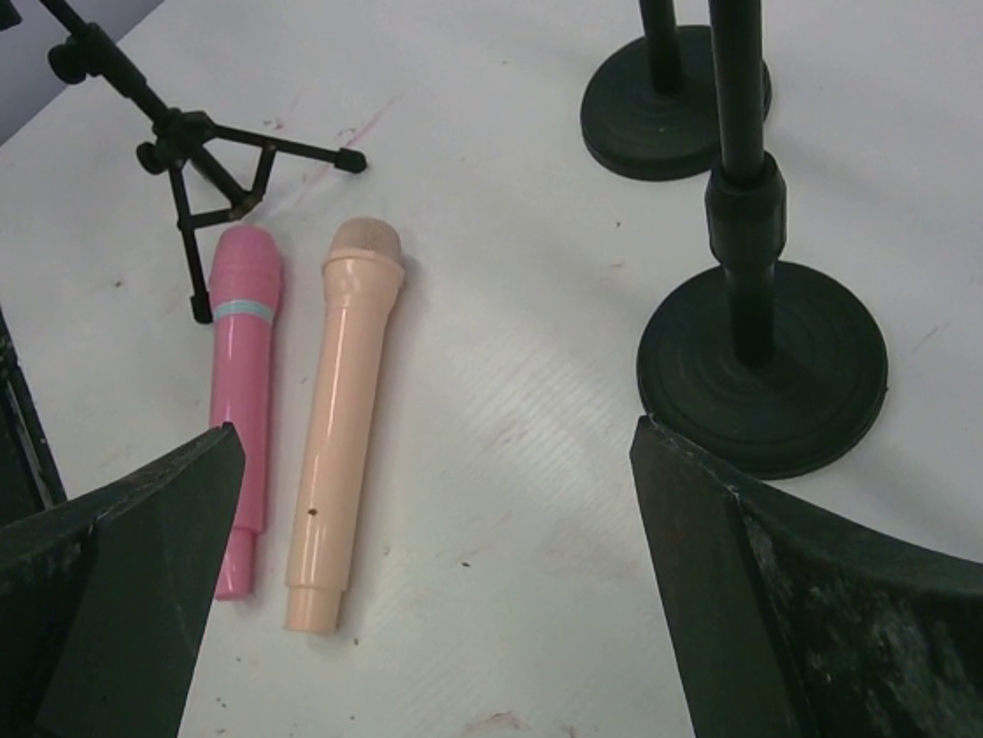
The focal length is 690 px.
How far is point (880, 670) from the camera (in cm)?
6.2
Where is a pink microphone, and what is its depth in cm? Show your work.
Location: (246, 276)
Edge pixels: (211, 412), (268, 412)
Size in the image = 268 - 211 = 57 px
Real size ≈ 3.3 cm
Distance = focal length · real size / size in the image = 690 · 3.3 / 57 = 39.9 cm
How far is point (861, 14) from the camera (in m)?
0.40
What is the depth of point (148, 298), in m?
0.52
